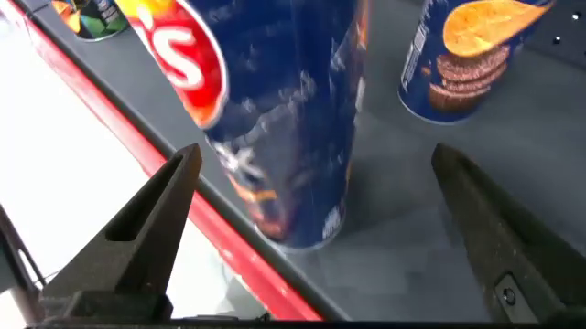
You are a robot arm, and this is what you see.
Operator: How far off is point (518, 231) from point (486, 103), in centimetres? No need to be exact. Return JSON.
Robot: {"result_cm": 20}
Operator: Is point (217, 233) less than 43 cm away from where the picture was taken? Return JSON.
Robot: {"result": true}
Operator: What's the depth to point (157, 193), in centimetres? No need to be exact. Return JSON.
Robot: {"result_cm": 10}
